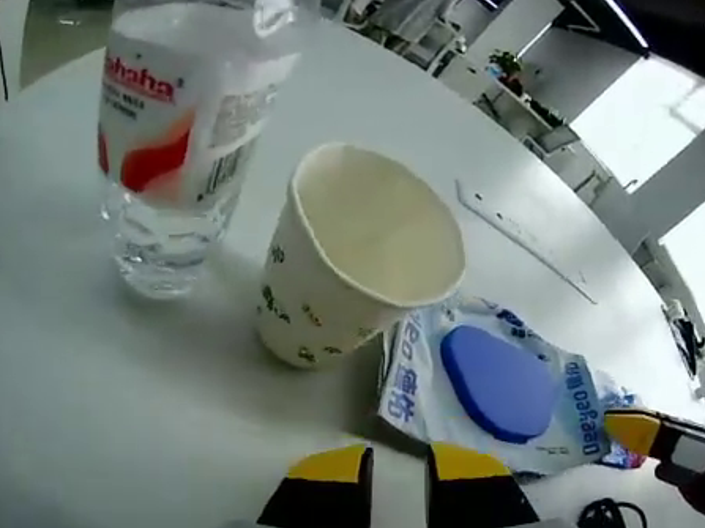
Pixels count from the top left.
[request] Distance of point (451, 325) from camera < 10 cm? Return a boolean.
[reply] false
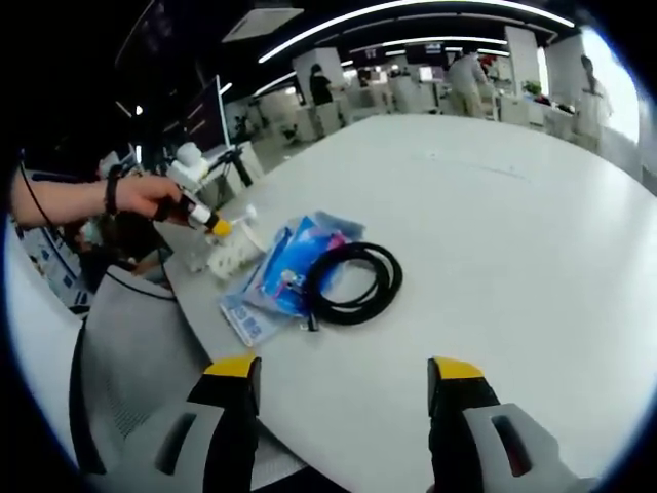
[request] Distance of point (308, 416) from camera < 6 cm? Return a boolean.
[reply] false
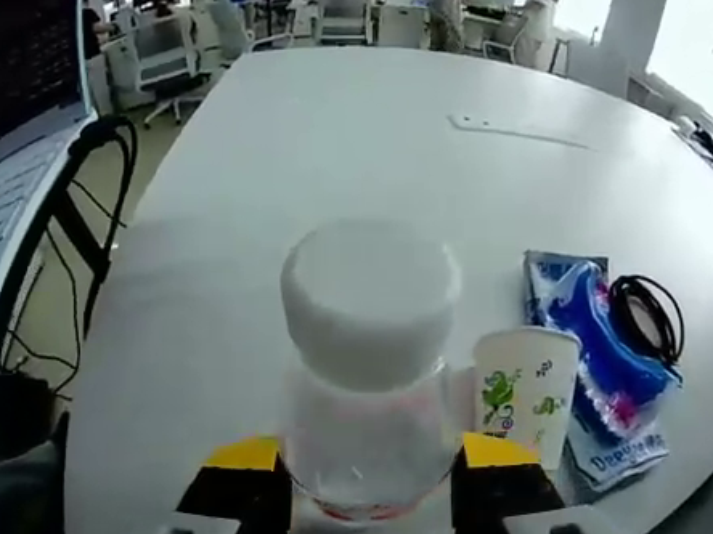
[request] Distance of point (431, 64) from camera < 100 cm? Return a boolean.
[reply] true
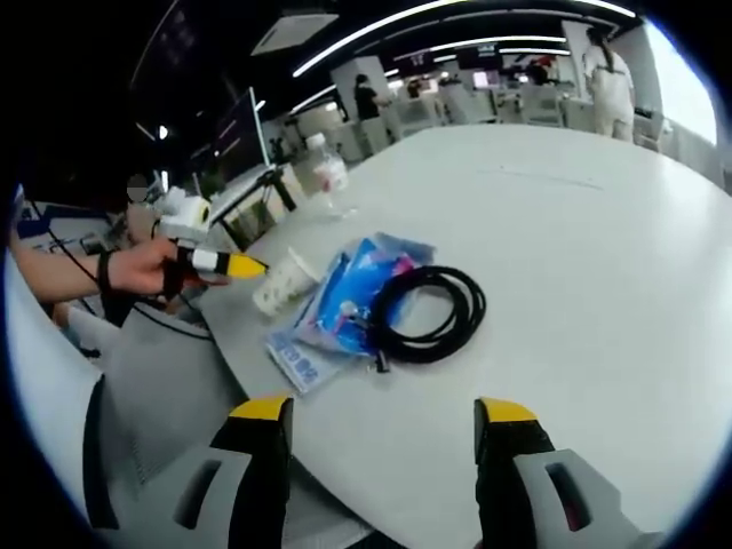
[request] Distance of point (200, 303) from camera < 20 cm? Return a boolean.
[reply] false
